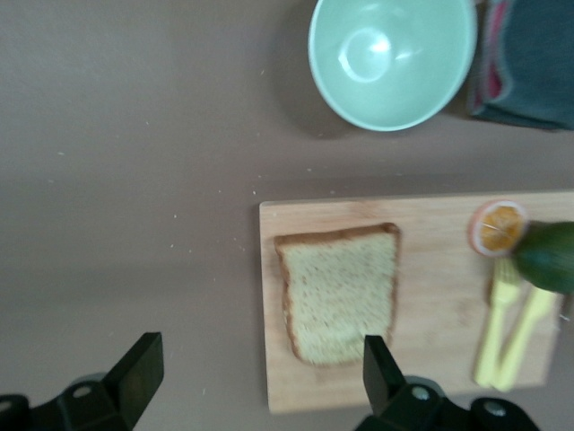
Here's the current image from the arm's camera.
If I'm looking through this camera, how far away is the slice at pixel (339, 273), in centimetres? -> 32.4 cm.
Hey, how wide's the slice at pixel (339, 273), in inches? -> 4.3 in.
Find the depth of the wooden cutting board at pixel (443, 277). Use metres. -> 0.353 m.
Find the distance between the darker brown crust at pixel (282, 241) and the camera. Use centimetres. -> 31.6 cm.
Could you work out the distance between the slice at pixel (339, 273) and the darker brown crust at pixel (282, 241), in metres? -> 0.062 m.
